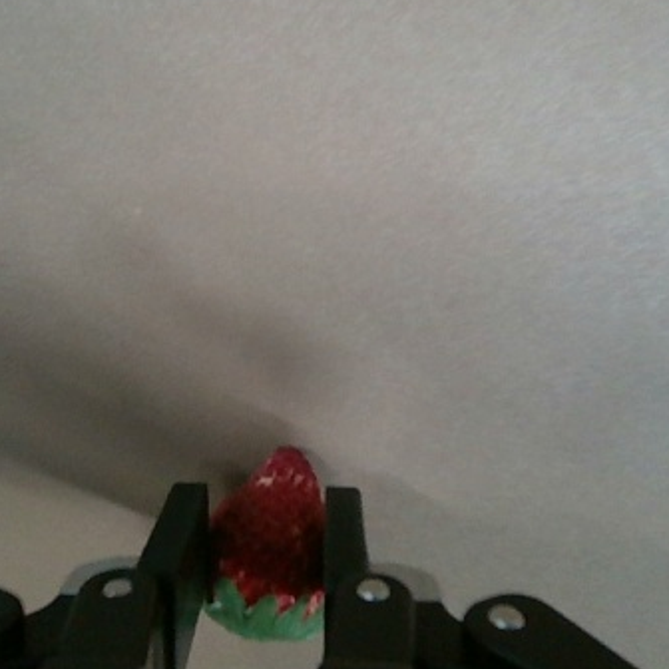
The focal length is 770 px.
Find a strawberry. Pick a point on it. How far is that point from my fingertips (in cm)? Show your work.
Where the fingertips would meet: pixel (264, 561), depth ≈ 16.4 cm
Strawberry: pixel (269, 528), depth ≈ 14.8 cm
Ahead = object depth − fingertip depth = 14.8 − 16.4 = -1.6 cm
Right of the fingertips ≈ 0.2 cm
Down from the fingertips ≈ -1.3 cm
Straight-line distance = √(ahead² + right² + down²) = √((-1.6)² + 0.2² + (-1.3)²) = 2.1 cm
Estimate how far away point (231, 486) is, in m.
0.17
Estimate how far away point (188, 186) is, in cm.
14.8
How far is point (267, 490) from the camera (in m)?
0.15
